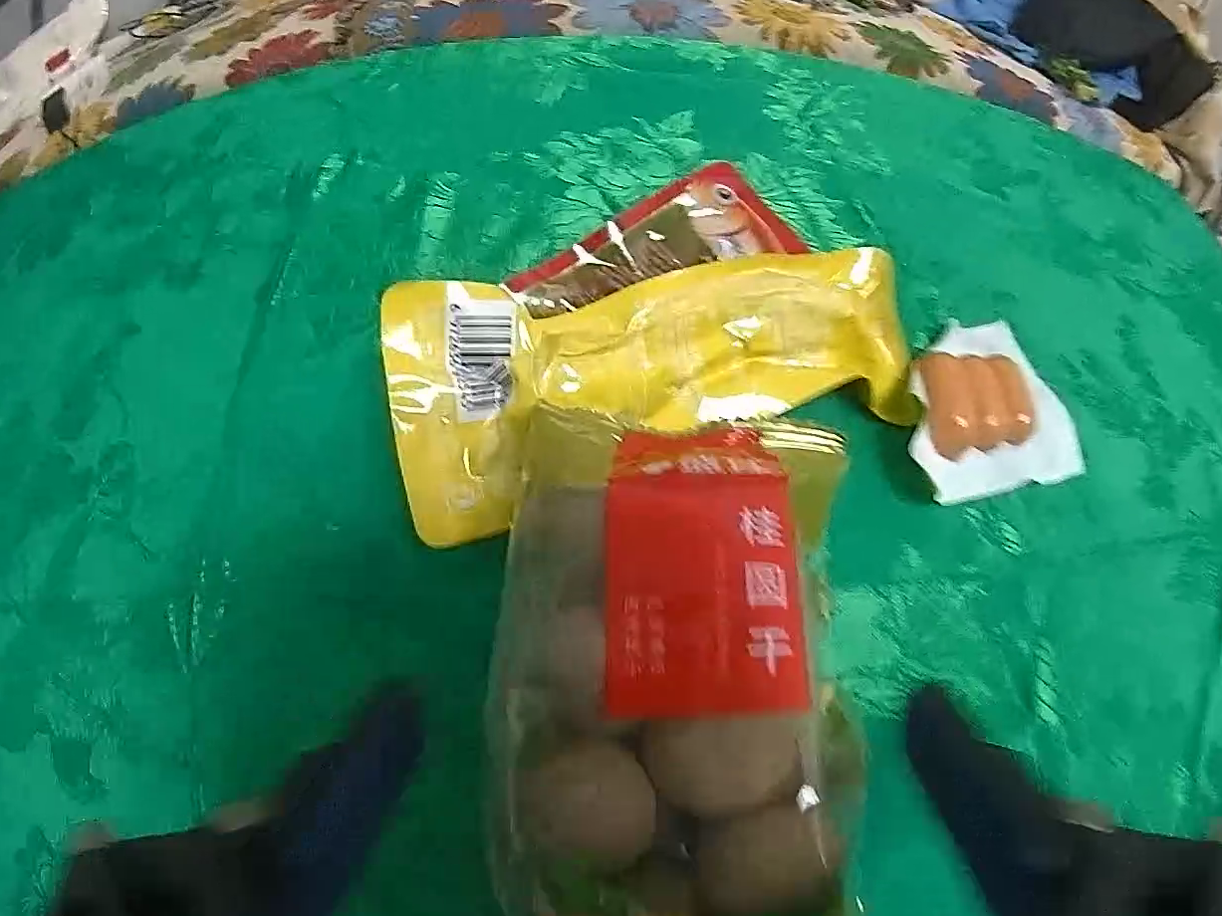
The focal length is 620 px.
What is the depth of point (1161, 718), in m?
0.154
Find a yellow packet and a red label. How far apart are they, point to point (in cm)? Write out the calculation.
Yellow packet: pixel (742, 339), depth ≈ 16.8 cm
Red label: pixel (703, 581), depth ≈ 10.0 cm
Offset in the image plane ≈ 6.3 cm
Depth offset = 16.8 - 10.0 = 6.8 cm
Straight-line distance = √(offset in the image plane² + depth offset²) = √(6.3² + 6.8²) = 9.3 cm
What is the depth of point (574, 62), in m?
0.274
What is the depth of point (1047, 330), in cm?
22.7
